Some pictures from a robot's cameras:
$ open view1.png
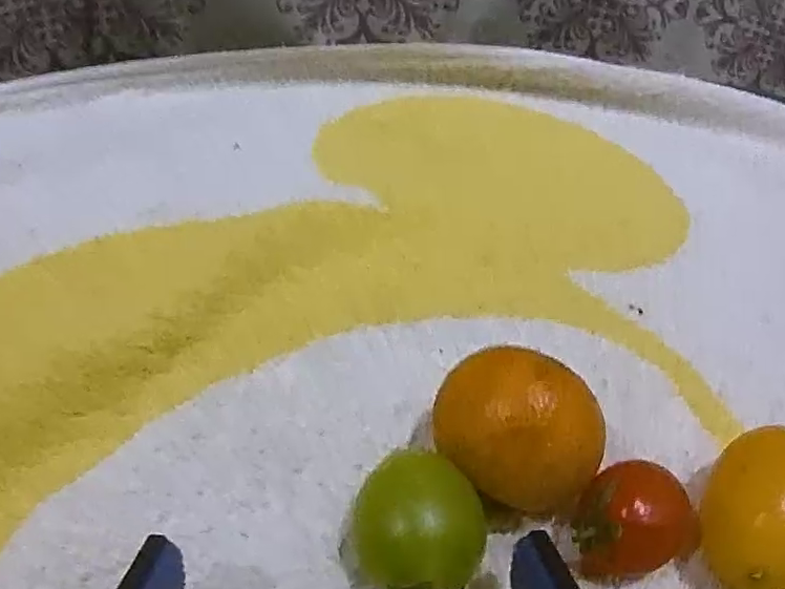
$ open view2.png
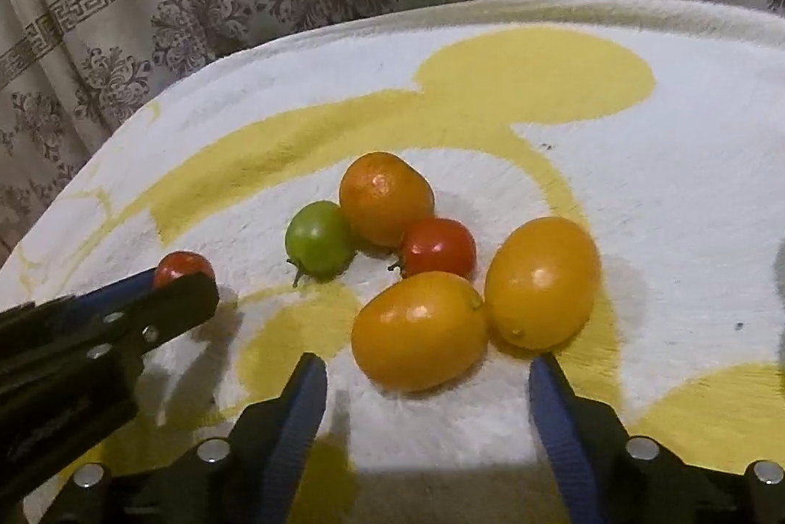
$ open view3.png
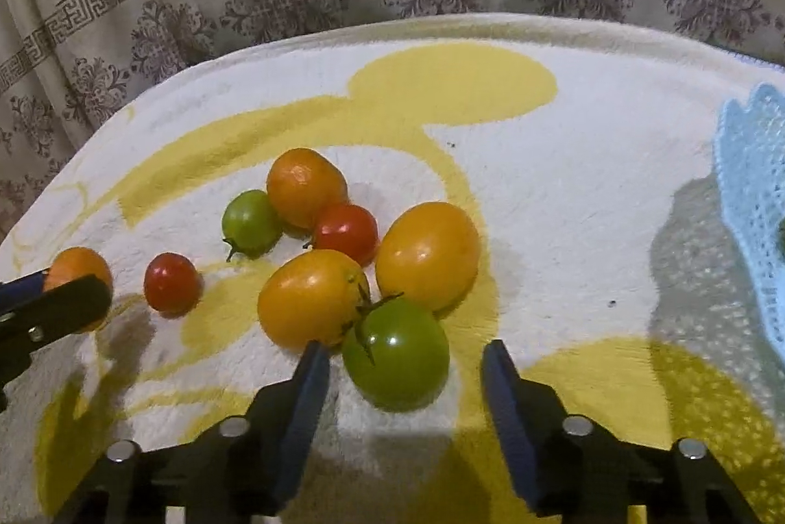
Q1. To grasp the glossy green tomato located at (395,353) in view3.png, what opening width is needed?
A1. About 3.4 cm, judging by the image.

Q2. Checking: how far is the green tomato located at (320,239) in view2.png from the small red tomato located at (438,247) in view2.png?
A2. Roughly 4.9 cm in a straight line.

